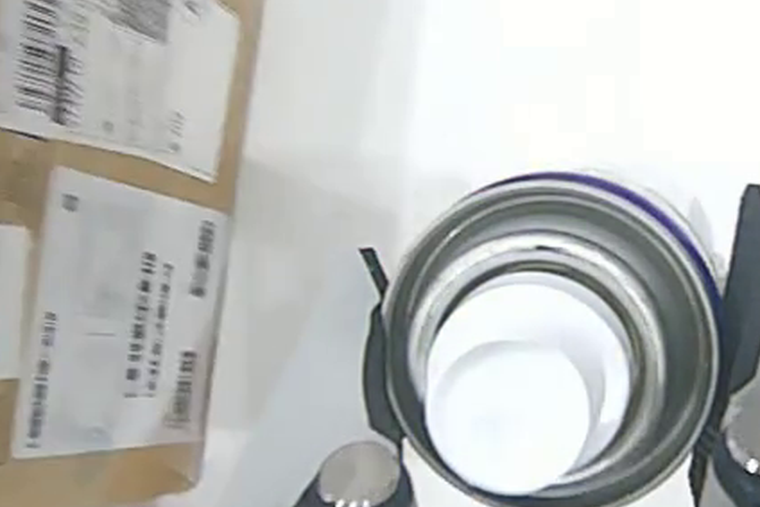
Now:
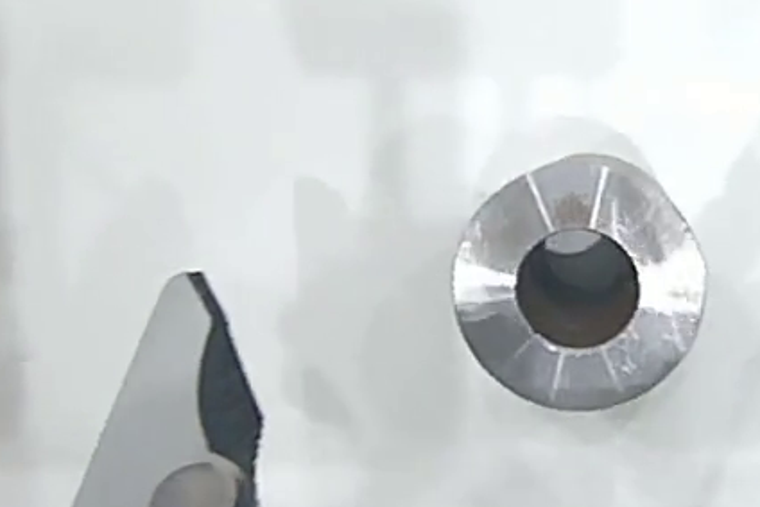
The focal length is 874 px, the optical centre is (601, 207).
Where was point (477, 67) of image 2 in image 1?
hidden
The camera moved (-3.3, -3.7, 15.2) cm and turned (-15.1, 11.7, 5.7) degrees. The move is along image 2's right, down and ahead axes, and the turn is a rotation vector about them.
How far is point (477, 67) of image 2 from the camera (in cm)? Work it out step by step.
Match in image 1: hidden, so can't triangulate
Depth by eye ≈ 17.6 cm
